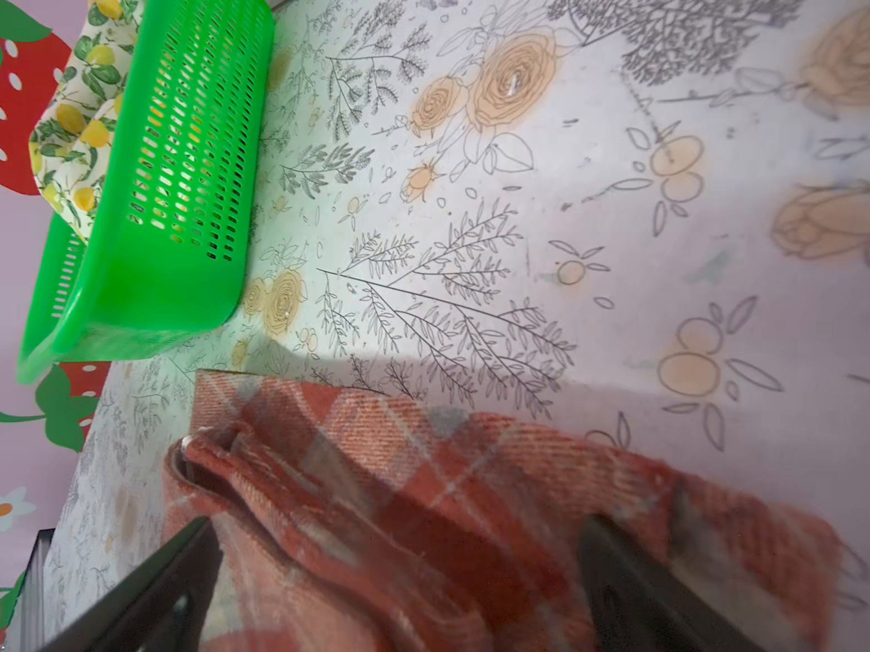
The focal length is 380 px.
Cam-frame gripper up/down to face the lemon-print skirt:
up
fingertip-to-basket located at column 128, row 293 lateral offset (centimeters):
15.5 left
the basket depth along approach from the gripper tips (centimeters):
14.4
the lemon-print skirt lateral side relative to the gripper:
left
